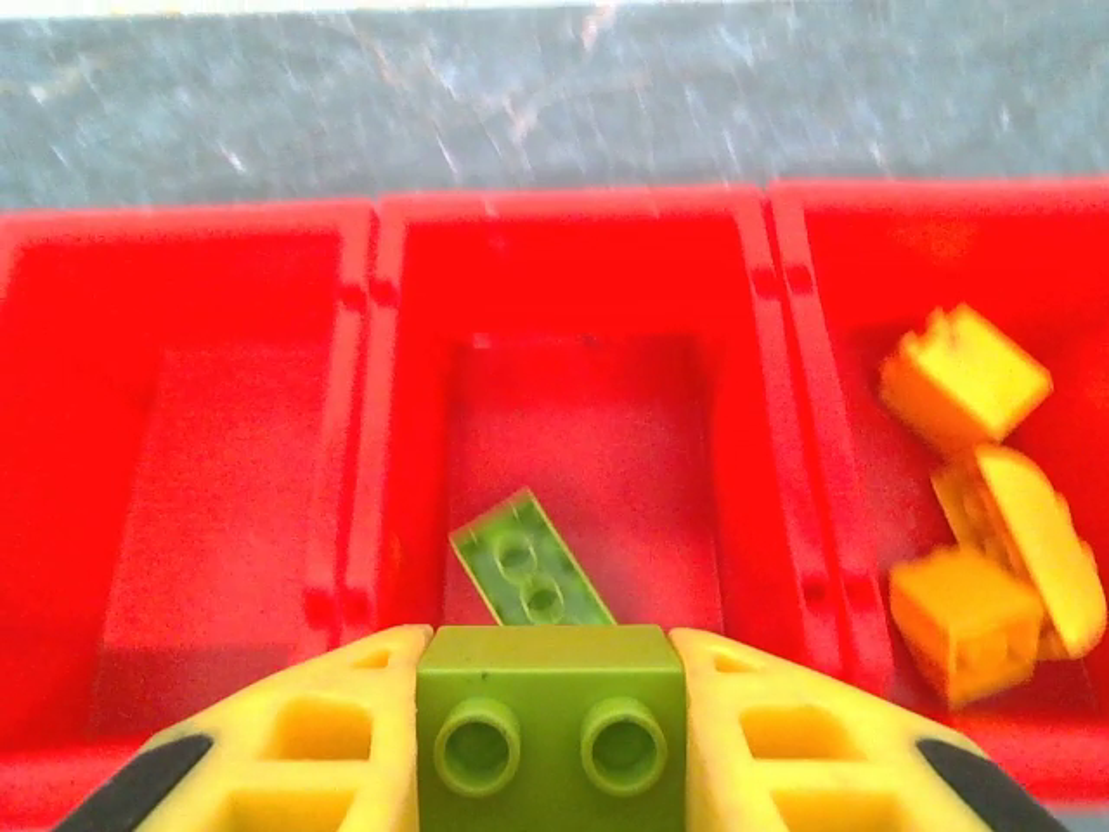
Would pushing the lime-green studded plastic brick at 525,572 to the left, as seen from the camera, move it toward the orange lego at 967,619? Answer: no
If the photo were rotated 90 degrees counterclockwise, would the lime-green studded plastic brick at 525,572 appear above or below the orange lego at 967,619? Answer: below
